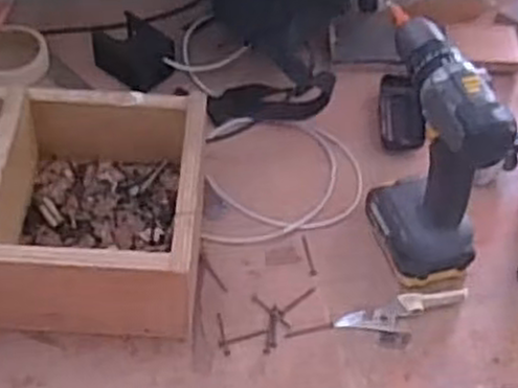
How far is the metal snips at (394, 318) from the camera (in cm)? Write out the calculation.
Endpoints: (354, 329), (466, 288)
Physical span: about 11.5 cm
Span in pixels = sqrt((466 - 354)^2 + (329 - 288)^2) = 119 px
Focal length: about 800 px
Depth = focal length * physical span / span in pixels = 800 * 11.5 / 119 = 77.3 cm
